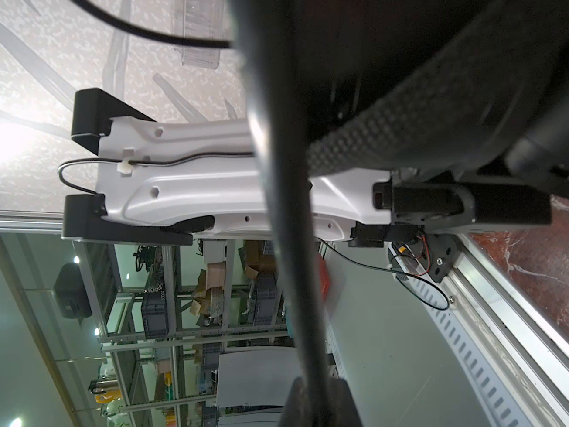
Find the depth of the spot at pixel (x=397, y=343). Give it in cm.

49.7 centimeters

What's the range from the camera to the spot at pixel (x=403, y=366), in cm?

47.7 centimeters

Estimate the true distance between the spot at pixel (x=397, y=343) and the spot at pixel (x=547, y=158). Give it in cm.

49.7 centimeters

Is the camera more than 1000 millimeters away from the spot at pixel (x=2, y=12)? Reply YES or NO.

NO

